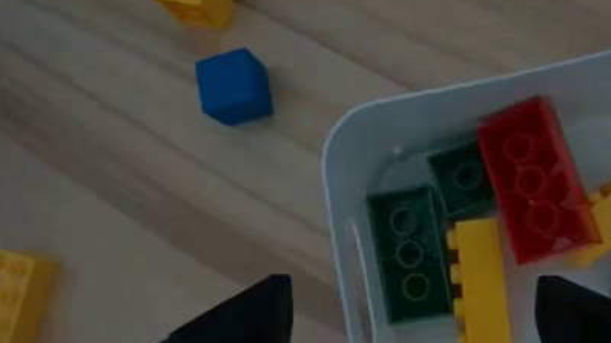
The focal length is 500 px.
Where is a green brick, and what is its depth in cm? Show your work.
Pixel: (406, 223)
Edge pixels: (400, 191), (421, 317)
Size in the image = √((421 − 400)² + (317 − 191)²) = 128 px
Real size ≈ 6.2 cm
Distance from the camera = focal length × real size / size in the image = 500 × 6.2 / 128 = 24.2 cm
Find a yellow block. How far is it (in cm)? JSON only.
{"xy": [14, 288], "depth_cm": 28.4}
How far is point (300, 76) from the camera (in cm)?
28.8
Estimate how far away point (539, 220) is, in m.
0.208
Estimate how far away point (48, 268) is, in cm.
29.5
